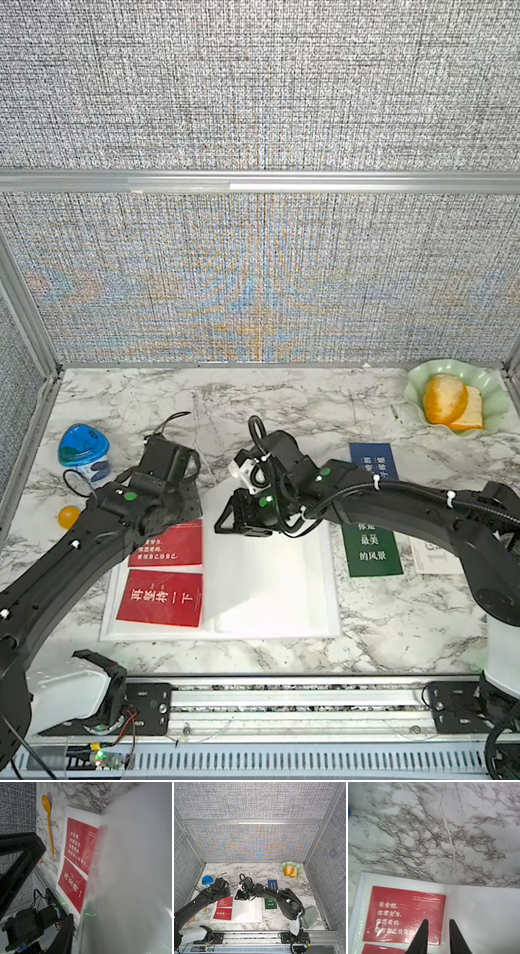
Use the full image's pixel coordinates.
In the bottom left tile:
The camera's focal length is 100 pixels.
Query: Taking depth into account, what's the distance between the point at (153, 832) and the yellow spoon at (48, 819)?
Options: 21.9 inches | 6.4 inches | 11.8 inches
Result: 11.8 inches
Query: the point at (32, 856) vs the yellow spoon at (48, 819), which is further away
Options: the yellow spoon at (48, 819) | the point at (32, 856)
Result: the yellow spoon at (48, 819)
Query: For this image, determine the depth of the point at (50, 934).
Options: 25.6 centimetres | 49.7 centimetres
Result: 49.7 centimetres
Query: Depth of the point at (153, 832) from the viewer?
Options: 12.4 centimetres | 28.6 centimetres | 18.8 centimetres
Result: 12.4 centimetres
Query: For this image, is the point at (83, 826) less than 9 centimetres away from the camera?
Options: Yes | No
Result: No
